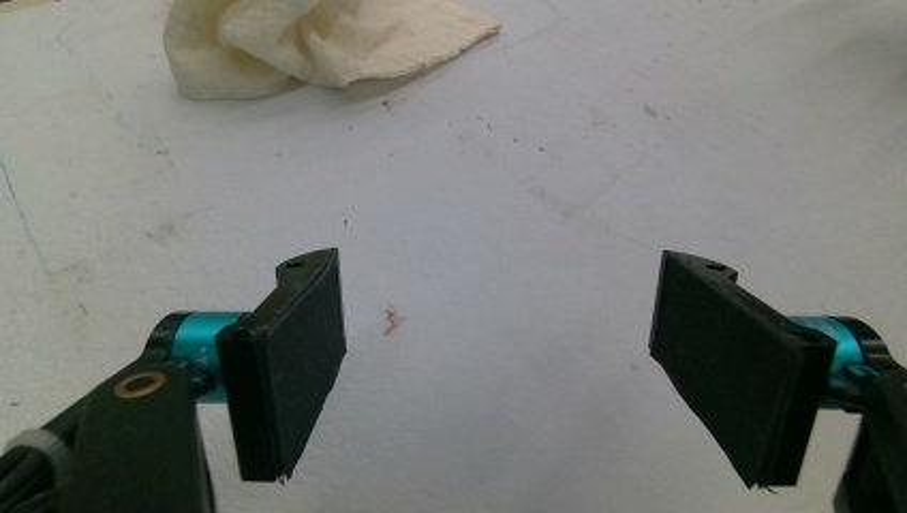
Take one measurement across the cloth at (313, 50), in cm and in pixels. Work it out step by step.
Actual span ≈ 16.6 cm
Endpoints: (165, 50), (463, 50)
Apparent span = 463 - 165 = 298 px
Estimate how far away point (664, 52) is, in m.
0.300
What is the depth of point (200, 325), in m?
0.079
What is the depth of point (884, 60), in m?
0.301
